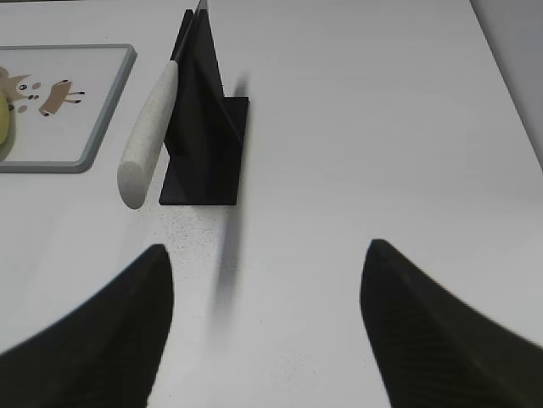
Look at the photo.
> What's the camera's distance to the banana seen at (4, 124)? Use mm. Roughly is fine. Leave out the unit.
477
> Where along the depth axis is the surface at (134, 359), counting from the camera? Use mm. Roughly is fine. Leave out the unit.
85
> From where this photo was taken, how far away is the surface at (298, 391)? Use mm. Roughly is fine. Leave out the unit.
312
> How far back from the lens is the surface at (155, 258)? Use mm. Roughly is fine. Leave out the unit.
103
